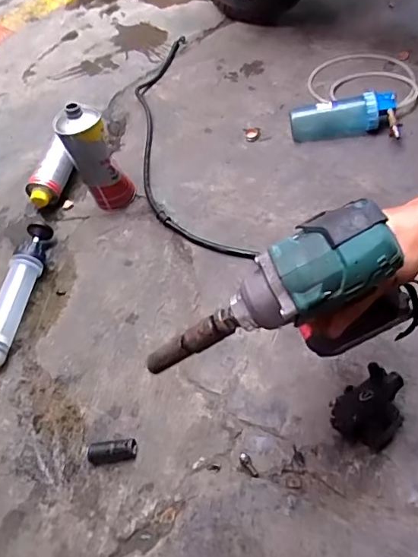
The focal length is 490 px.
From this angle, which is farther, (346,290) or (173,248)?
(173,248)

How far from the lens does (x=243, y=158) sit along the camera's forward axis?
0.94m

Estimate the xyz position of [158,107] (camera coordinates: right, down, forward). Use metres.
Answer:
(-0.115, -0.391, 1.089)

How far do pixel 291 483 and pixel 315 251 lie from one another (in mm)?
384

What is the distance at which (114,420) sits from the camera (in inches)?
27.59

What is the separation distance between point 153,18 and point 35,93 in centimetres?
39.5

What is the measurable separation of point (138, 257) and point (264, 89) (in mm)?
501

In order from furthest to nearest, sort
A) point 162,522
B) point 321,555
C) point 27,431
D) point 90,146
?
point 90,146 → point 27,431 → point 162,522 → point 321,555

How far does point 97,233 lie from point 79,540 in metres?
0.50

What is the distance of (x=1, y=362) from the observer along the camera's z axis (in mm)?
764

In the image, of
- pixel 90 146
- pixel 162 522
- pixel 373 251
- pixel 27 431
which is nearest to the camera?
pixel 373 251

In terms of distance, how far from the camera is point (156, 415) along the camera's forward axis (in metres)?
0.69

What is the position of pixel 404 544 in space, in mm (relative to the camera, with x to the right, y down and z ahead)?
(211, 285, 540)

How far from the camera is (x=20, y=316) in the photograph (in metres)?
0.81

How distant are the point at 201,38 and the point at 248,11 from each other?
0.14m

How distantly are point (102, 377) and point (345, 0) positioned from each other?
91.7 centimetres

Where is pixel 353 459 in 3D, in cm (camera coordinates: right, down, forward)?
(17.6, 21.7, 60.1)

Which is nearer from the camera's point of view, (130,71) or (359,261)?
(359,261)

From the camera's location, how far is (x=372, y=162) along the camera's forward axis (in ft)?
2.89

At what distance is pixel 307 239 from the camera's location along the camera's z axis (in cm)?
34.2

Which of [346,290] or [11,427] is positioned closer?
[346,290]

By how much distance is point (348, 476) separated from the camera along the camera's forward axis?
0.59m

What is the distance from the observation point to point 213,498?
0.61 m
